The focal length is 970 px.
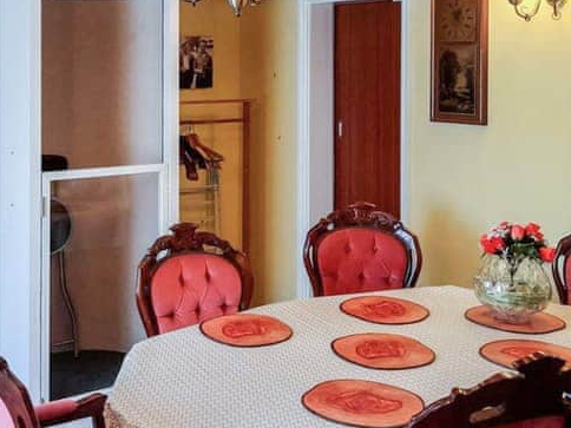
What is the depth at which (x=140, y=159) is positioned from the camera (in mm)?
4344

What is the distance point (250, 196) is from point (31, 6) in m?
2.20

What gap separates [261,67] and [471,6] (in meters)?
1.61

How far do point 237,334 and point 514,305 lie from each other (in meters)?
0.90

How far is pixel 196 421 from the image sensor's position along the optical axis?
2376 mm

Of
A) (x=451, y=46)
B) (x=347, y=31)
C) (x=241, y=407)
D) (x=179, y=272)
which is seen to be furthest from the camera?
(x=347, y=31)

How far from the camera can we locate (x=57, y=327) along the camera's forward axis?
4258mm

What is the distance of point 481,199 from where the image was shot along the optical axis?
440cm

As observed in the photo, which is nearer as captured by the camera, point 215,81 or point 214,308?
point 214,308

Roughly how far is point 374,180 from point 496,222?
120 cm

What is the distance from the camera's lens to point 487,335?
3075 mm

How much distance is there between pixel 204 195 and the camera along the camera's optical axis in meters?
5.55

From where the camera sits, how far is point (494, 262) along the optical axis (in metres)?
3.18

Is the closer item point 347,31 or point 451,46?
point 451,46

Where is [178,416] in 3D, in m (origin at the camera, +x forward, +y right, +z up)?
(2.41, -0.27, -0.51)

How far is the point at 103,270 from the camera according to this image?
4.42m

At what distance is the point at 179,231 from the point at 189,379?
0.99 metres

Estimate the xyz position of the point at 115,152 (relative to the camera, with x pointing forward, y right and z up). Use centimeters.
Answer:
(428, -75, 27)

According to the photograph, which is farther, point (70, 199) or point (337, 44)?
point (337, 44)

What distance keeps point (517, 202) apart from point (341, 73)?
163 centimetres

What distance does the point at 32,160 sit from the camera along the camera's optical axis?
3.91 meters

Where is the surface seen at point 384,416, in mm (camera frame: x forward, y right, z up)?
(2377, 242, -498)

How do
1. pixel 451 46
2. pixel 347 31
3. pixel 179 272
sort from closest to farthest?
pixel 179 272, pixel 451 46, pixel 347 31
